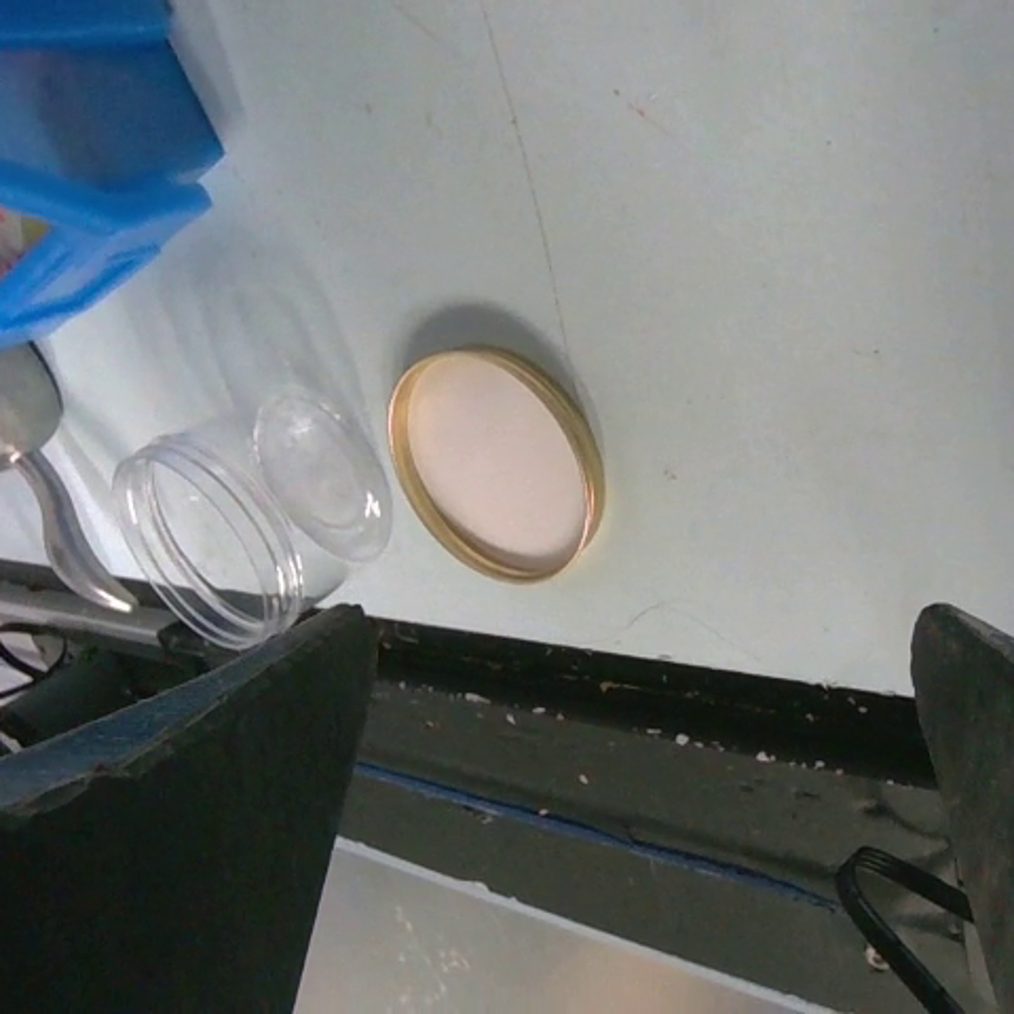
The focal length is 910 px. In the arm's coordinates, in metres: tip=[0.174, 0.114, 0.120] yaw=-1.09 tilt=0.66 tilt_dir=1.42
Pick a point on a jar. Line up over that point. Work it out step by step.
Jar: pixel (252, 497)
Spot straight below the gripper: (879, 392)
Error right in the image ≈ -0.201 m
Error up in the image ≈ -0.061 m
Image right, in the arm's axes = (cos(yaw), sin(yaw)) = (cos(-1.09), sin(-1.09)) = (0.462, -0.887)
Image up, in the arm's axes = (-sin(yaw), cos(yaw)) = (0.887, 0.462)
Move = error right · image right + error up · image up = -0.201 · (0.462, -0.887) + (-0.061) · (0.887, 0.462) = (-0.147, 0.150) m
New position = tip + move = (0.174, 0.114) + (-0.147, 0.150) = (0.027, 0.264) m
Length of the move = √((-0.147)² + 0.150²) = 0.210 m
Lined up before moving (within 0.02 m)? 0.210 ≥ 0.02, so no
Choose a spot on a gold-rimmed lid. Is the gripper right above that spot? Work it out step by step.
Gold-rimmed lid: pixel (489, 434)
Spot straight below the gripper: (879, 392)
Error right in the image ≈ -0.128 m
Error up in the image ≈ -0.038 m
Image right, in the arm's axes = (cos(yaw), sin(yaw)) = (cos(-1.09), sin(-1.09)) = (0.462, -0.887)
Image up, in the arm's axes = (-sin(yaw), cos(yaw)) = (0.887, 0.462)
Move = error right · image right + error up · image up = -0.128 · (0.462, -0.887) + (-0.038) · (0.887, 0.462) = (-0.093, 0.096) m
New position = tip + move = (0.174, 0.114) + (-0.093, 0.096) = (0.081, 0.210) m
Length of the move = √((-0.093)² + 0.096²) = 0.134 m
Lined up (within 0.02 m)? 0.134 ≥ 0.02, so no
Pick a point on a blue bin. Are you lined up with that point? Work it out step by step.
Blue bin: pixel (22, 104)
Spot straight below the gripper: (879, 392)
Error right in the image ≈ -0.243 m
Error up in the image ≈ 0.066 m
Image right, in the arm's axes = (cos(yaw), sin(yaw)) = (cos(-1.09), sin(-1.09)) = (0.462, -0.887)
Image up, in the arm's axes = (-sin(yaw), cos(yaw)) = (0.887, 0.462)
Move = error right · image right + error up · image up = -0.243 · (0.462, -0.887) + 0.066 · (0.887, 0.462) = (-0.054, 0.246) m
New position = tip + move = (0.174, 0.114) + (-0.054, 0.246) = (0.120, 0.360) m
Length of the move = √((-0.054)² + 0.246²) = 0.252 m
Lined up (within 0.02 m)? 0.252 ≥ 0.02, so no
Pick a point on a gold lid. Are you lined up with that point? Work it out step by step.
Gold lid: pixel (465, 548)
Spot straight below the gripper: (879, 392)
Error right in the image ≈ -0.143 m
Error up in the image ≈ -0.087 m
Image right, in the arm's axes = (cos(yaw), sin(yaw)) = (cos(-1.09), sin(-1.09)) = (0.462, -0.887)
Image up, in the arm's axes = (-sin(yaw), cos(yaw)) = (0.887, 0.462)
Move = error right · image right + error up · image up = -0.143 · (0.462, -0.887) + (-0.087) · (0.887, 0.462) = (-0.143, 0.087) m
New position = tip + move = (0.174, 0.114) + (-0.143, 0.087) = (0.031, 0.201) m
Length of the move = √((-0.143)² + 0.087²) = 0.167 m
Lined up (within 0.02 m)? 0.167 ≥ 0.02, so no
